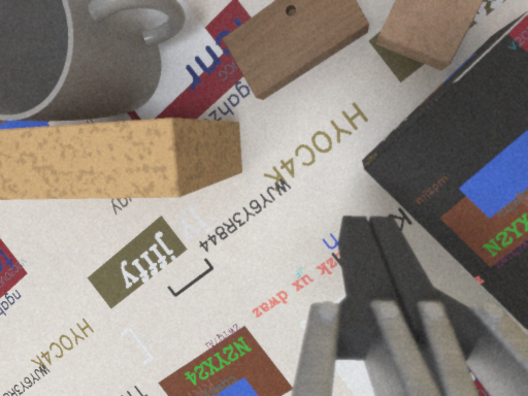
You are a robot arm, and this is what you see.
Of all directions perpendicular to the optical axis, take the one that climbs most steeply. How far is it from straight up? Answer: 73 deg
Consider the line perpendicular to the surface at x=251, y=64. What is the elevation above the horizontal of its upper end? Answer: 90 deg
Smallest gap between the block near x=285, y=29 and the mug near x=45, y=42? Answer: 24 millimeters
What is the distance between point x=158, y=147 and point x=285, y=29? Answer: 116 millimeters
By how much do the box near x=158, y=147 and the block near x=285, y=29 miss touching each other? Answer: 22 millimeters
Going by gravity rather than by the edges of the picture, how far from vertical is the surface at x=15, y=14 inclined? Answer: 3 deg
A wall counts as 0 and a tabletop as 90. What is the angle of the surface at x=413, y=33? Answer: 90 deg
